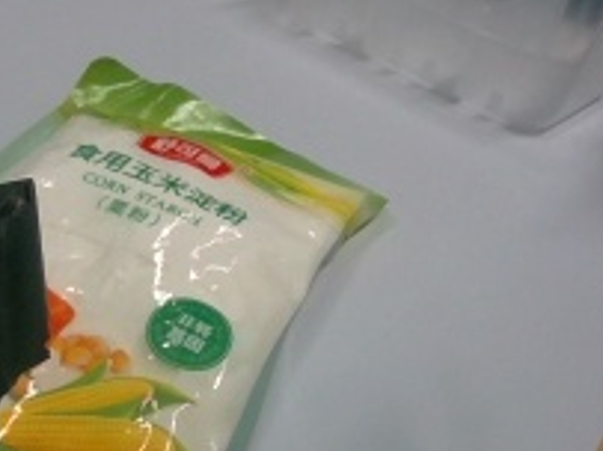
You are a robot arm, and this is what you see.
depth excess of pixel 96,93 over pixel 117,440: 12.9 cm.
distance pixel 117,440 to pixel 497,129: 30.5 cm.
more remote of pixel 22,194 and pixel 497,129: Pixel 497,129.
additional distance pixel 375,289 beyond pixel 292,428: 5.8 cm.
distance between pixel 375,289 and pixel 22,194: 19.4 cm.
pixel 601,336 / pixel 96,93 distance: 23.9 cm.
